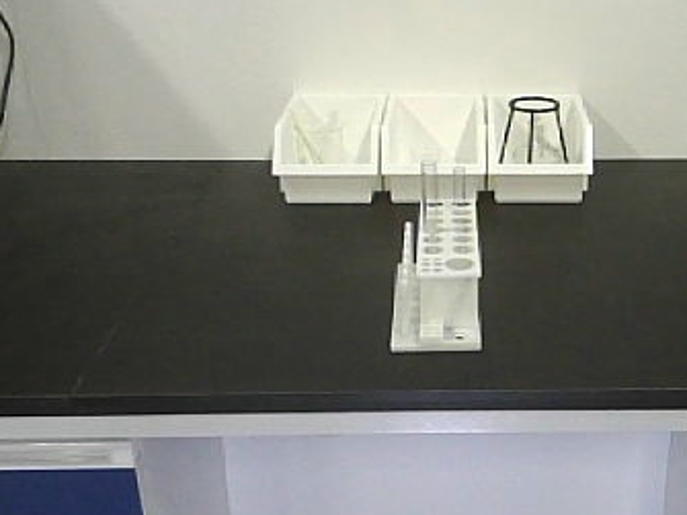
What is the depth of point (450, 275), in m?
1.090
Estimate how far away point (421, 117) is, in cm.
165.1
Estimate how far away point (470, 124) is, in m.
1.638
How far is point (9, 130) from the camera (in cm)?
168.0
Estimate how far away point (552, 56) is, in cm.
161.9
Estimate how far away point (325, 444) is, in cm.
149.0
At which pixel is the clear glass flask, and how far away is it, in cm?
(534, 136), 157.0 cm
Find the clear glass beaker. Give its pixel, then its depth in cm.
(316, 136), 162.3 cm
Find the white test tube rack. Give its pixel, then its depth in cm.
(437, 286), 109.7 cm
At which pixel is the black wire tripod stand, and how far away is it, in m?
(532, 111), 1.633 m
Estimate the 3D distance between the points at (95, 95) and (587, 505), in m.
1.041
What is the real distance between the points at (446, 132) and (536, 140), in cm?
17.6
